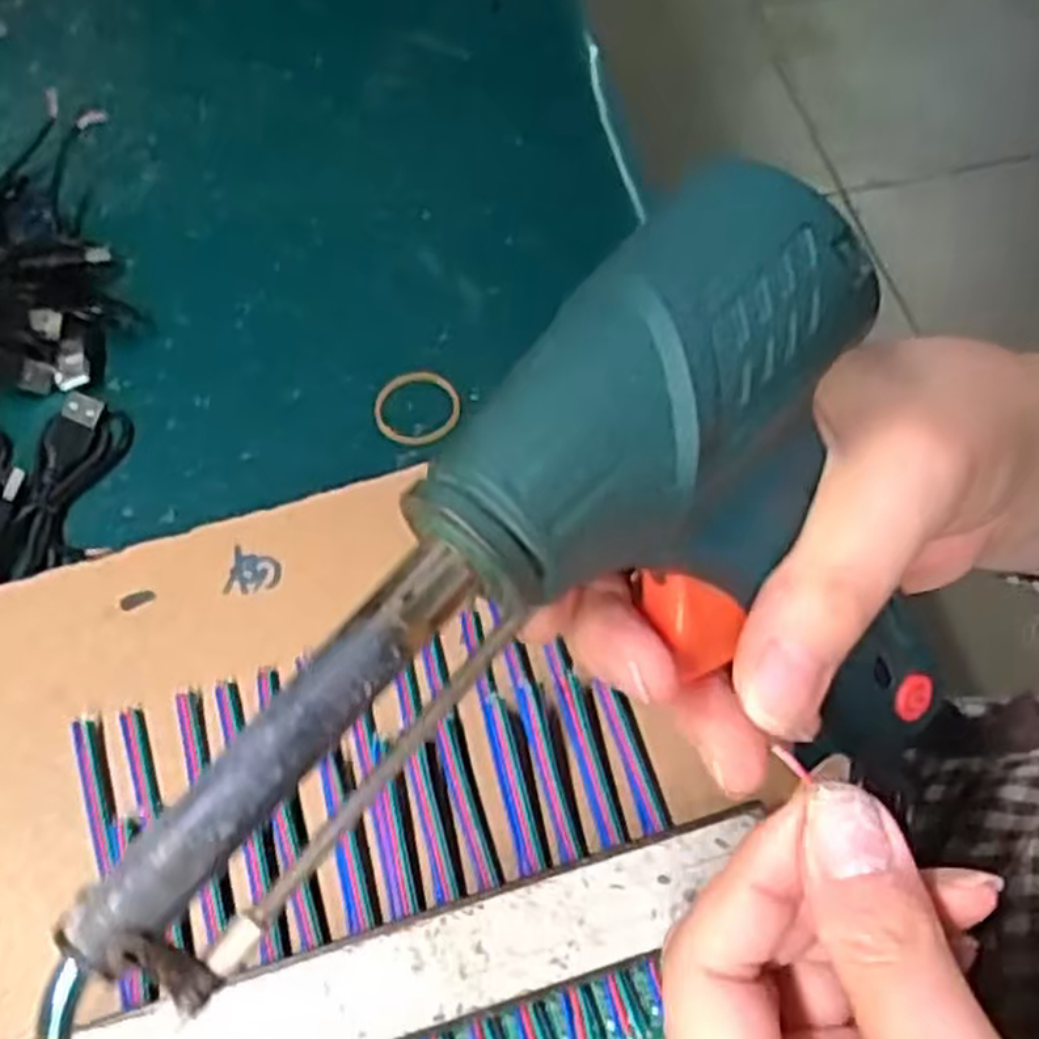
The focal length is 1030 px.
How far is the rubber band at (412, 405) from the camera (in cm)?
38.6
